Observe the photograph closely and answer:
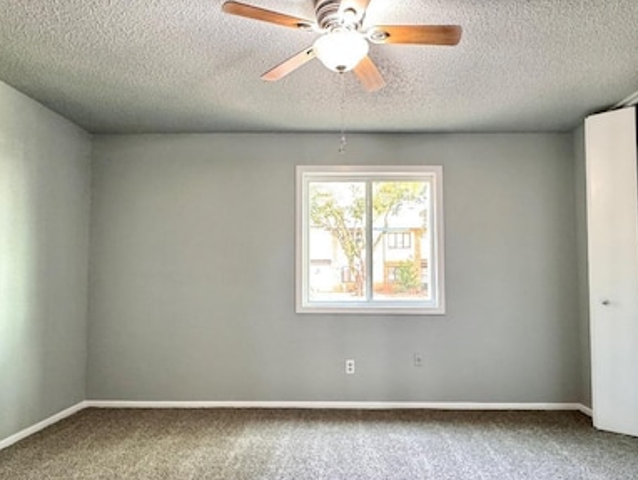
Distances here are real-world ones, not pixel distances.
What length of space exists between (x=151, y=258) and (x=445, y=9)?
3.17 meters

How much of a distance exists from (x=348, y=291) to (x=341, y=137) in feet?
4.57

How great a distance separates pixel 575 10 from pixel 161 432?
12.1 ft

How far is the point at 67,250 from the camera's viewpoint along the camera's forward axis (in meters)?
4.06

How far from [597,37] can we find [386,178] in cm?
204

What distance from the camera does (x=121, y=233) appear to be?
14.2ft

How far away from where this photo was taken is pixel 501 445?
10.2 ft

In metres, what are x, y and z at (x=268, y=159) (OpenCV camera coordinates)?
(-0.45, -0.72, 4.35)

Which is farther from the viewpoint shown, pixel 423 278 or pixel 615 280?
pixel 423 278

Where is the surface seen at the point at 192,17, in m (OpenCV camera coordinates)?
(-0.62, -1.10, 2.44)

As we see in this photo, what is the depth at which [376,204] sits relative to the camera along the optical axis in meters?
4.35

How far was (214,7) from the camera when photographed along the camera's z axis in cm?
235

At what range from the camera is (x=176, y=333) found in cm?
423

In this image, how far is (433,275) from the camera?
13.9ft

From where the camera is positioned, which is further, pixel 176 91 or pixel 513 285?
pixel 513 285

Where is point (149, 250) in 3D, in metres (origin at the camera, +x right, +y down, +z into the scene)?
(-1.51, 0.10, 4.32)

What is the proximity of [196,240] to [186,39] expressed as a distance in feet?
6.61

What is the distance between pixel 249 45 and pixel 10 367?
2712 mm

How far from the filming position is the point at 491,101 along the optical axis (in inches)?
138

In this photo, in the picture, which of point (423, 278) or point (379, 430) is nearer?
point (379, 430)

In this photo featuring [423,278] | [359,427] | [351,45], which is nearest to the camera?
[351,45]

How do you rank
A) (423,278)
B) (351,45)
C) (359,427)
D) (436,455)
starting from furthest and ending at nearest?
(423,278)
(359,427)
(436,455)
(351,45)

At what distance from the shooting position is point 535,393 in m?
4.02
